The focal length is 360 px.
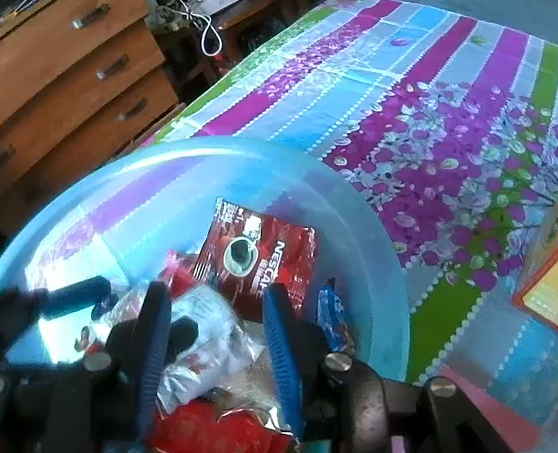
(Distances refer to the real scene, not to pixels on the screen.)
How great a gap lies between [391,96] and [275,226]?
0.309 metres

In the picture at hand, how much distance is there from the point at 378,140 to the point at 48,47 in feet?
2.742

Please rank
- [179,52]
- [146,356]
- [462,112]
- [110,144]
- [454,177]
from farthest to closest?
[179,52] → [110,144] → [462,112] → [454,177] → [146,356]

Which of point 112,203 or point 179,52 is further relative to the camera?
point 179,52

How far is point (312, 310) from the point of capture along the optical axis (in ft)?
0.866

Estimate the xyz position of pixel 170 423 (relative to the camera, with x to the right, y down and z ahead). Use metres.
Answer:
(-0.075, 0.152, 0.232)

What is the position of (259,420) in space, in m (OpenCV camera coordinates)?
(-0.008, 0.136, 0.223)

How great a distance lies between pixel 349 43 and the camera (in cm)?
59.6

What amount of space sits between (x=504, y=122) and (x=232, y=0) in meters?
1.221

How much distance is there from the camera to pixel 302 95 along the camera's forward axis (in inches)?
20.67

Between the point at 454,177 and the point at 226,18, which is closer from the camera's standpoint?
the point at 454,177

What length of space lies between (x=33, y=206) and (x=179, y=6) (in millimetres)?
914

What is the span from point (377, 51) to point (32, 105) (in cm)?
87.0

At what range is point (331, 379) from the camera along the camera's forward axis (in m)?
0.080

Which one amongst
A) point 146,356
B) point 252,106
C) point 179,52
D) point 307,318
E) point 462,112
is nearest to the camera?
point 146,356

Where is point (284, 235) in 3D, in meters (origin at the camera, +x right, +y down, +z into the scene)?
(0.004, 0.007, 0.289)

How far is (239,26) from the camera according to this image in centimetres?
116.6

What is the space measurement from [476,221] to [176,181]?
14.71 inches

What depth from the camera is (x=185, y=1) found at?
3.936 ft

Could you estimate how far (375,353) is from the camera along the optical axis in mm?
170

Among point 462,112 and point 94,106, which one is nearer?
point 462,112

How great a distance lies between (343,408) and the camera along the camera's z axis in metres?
0.070

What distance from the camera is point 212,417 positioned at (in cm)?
23.1
